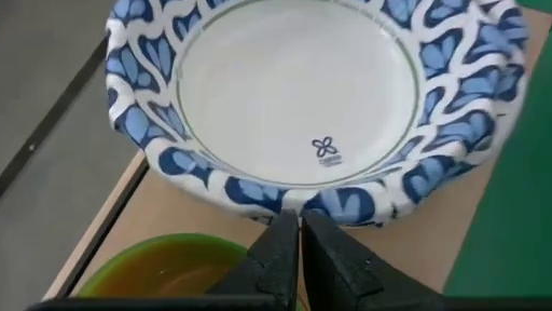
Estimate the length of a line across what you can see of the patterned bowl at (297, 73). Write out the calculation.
True size ≈ 18.1 cm
Edge pixels: (108, 95), (522, 95)
Apparent size = 522 - 108 = 414 px
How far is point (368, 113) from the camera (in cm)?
19.0
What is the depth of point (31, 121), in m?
1.44
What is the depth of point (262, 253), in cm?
7.5
